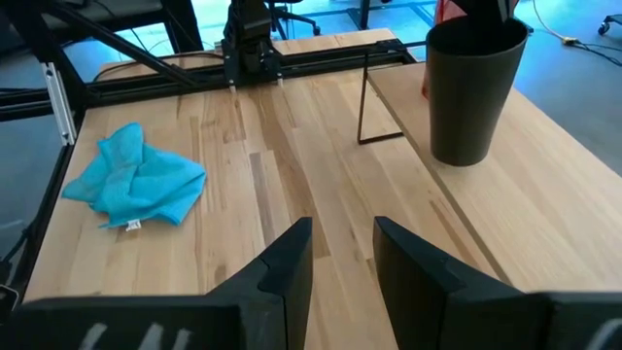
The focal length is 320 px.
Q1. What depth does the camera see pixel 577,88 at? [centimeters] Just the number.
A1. 216.2

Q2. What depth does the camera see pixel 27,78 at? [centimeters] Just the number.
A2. 198.2

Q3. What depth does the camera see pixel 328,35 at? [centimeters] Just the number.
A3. 87.5

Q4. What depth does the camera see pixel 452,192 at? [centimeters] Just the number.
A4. 33.8

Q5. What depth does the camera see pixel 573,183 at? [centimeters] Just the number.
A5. 34.2

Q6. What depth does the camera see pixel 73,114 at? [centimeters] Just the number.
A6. 65.5

